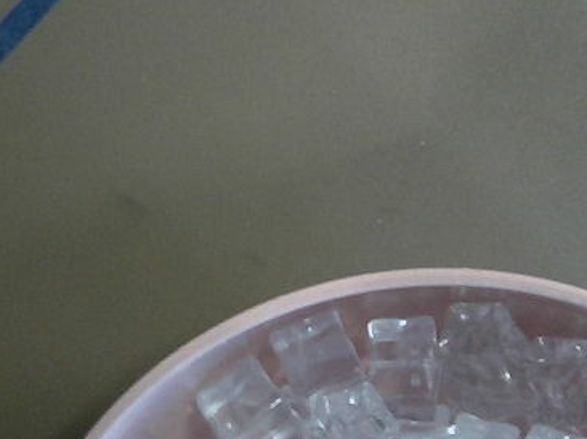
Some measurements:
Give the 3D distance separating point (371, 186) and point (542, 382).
around 8.9 cm
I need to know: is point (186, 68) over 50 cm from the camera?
no
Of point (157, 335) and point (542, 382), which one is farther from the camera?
point (157, 335)
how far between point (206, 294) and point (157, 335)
around 2.3 cm
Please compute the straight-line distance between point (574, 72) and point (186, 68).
around 13.2 cm
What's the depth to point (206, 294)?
around 26.3 cm
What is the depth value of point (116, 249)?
around 26.5 cm
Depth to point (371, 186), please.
around 25.7 cm
